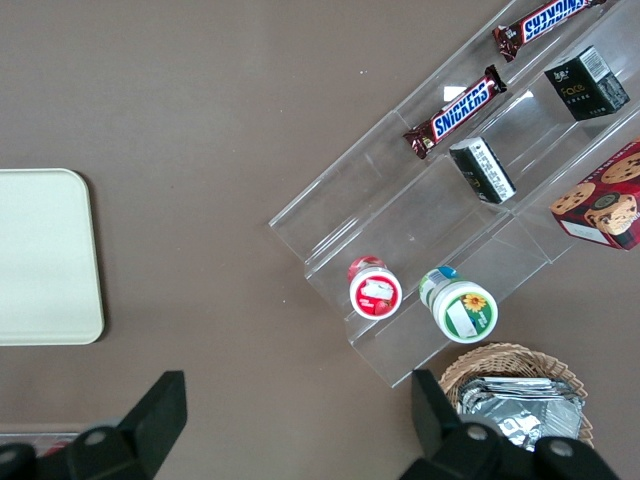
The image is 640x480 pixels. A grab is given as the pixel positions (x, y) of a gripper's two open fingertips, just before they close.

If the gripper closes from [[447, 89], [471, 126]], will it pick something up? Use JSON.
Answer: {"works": true}

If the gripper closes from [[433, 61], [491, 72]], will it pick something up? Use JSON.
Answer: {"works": false, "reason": "off_balance"}

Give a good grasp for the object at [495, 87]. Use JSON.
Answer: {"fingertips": [[423, 108], [480, 119]]}

